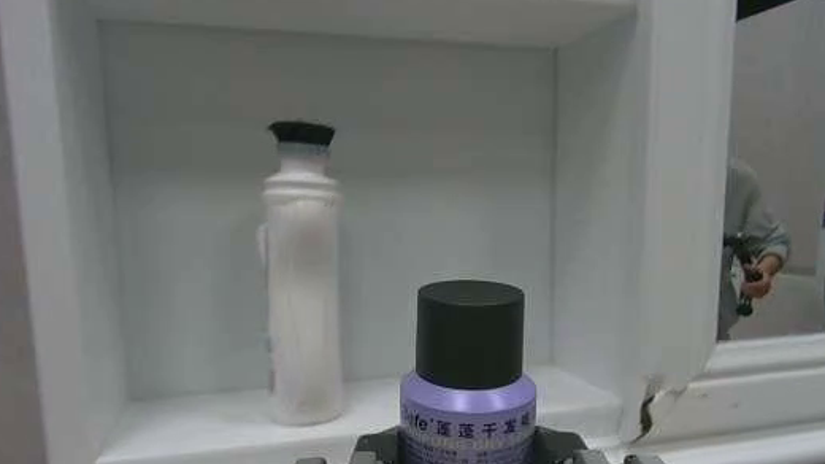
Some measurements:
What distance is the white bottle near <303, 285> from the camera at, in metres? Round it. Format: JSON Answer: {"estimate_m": 0.29}
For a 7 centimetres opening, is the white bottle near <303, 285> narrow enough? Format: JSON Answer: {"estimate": true}
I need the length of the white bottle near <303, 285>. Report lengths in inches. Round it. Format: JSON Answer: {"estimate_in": 6}
